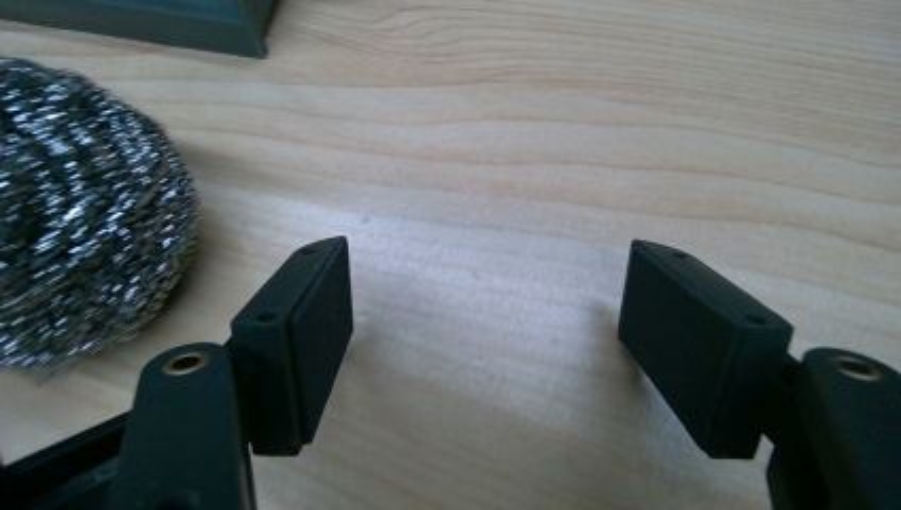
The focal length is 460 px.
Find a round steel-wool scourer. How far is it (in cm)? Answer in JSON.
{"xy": [98, 207], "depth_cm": 9.0}
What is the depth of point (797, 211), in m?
0.125
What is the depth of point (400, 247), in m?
0.123
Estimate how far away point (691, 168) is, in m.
0.132
